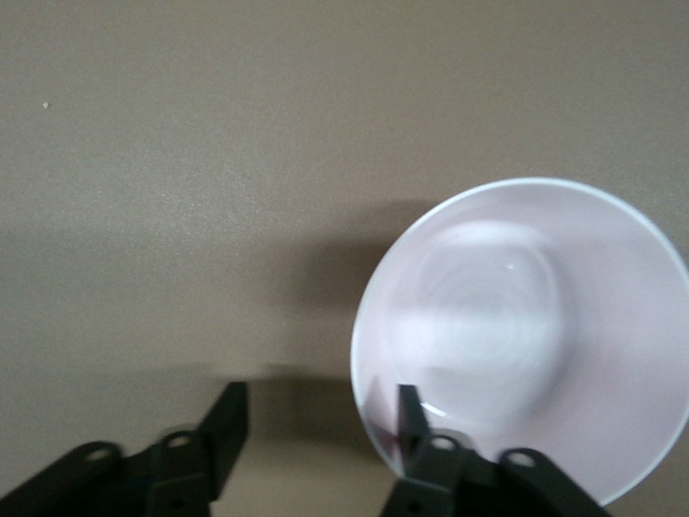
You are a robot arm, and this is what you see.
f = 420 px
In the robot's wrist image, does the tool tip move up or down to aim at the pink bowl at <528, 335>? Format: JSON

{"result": "up"}

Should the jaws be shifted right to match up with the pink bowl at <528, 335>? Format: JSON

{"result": true}

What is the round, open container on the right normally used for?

It is normally used for holding food or liquid.

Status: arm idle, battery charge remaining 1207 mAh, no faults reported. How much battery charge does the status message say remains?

The status message says 1207 mAh remains.

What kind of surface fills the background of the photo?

A plain beige-grey surface

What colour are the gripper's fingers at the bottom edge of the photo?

The gripper's fingers are black.

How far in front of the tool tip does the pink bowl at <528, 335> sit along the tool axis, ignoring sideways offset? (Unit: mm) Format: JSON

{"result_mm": 19}

